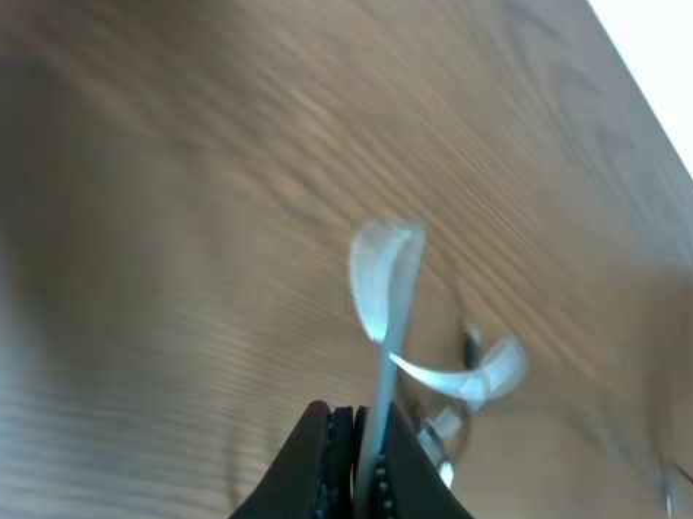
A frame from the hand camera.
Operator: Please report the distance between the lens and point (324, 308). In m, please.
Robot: 0.302 m.
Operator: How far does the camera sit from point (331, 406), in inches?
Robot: 12.2 in.
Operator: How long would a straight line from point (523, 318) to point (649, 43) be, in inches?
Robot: 12.8 in.
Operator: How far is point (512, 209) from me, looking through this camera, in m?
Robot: 0.418 m.
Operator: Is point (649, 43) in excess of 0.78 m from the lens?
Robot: No.
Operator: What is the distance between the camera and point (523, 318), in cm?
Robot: 44.1 cm.
